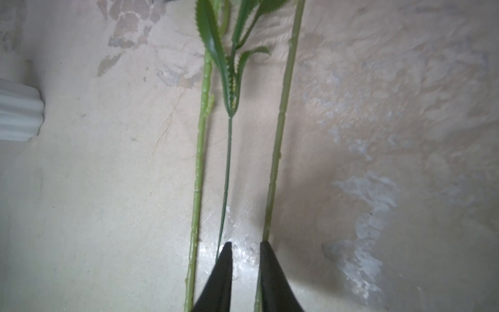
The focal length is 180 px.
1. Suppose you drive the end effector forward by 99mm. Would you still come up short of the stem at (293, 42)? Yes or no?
no
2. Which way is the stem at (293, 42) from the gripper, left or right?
Right for the stem at (293, 42).
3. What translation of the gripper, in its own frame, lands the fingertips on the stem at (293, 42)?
Move 30mm to the right, 98mm up and 74mm forward.
